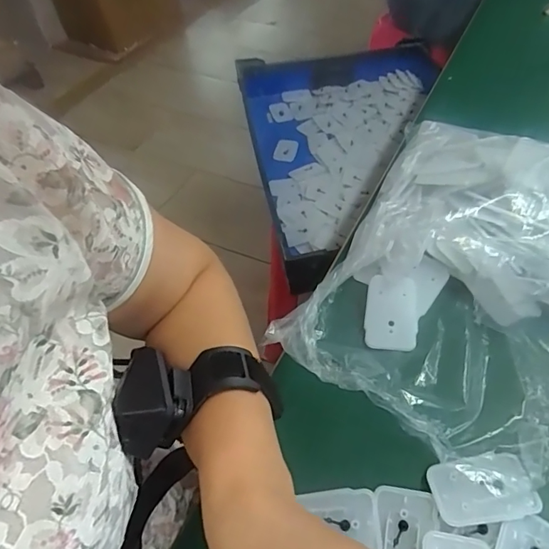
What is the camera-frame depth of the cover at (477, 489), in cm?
32.0
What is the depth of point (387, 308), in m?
0.416
